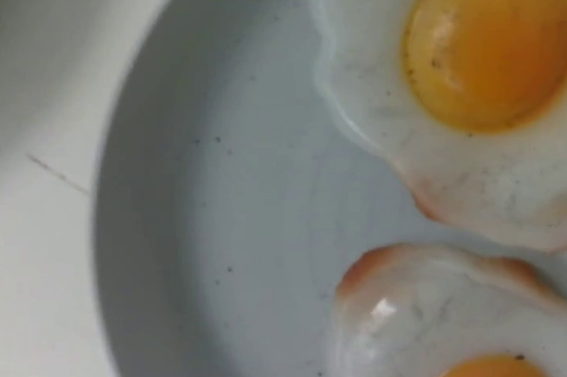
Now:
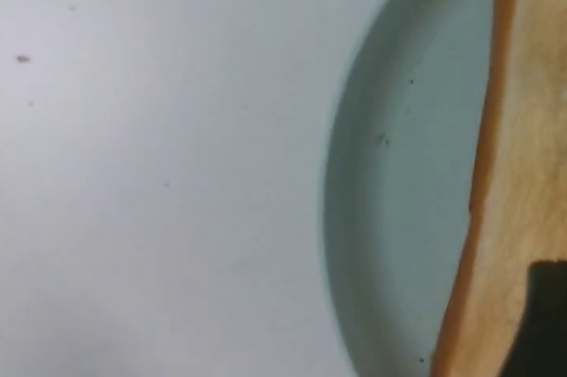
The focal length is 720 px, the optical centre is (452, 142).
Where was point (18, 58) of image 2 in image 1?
out of view
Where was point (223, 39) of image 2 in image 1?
out of view
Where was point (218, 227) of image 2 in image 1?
out of view
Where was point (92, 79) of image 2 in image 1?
out of view
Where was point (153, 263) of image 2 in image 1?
out of view
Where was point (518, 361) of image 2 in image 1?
on the gripper
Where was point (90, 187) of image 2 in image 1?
out of view
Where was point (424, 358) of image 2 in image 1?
out of view
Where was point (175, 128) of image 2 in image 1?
out of view
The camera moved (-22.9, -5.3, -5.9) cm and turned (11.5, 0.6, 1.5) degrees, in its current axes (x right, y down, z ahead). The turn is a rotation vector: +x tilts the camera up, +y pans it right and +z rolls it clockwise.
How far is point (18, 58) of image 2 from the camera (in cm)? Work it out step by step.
In image 1: out of view, so can't triangulate
Estimated depth ≈ 18.5 cm
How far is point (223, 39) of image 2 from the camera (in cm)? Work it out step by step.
In image 1: out of view, so can't triangulate
Estimated depth ≈ 19.1 cm
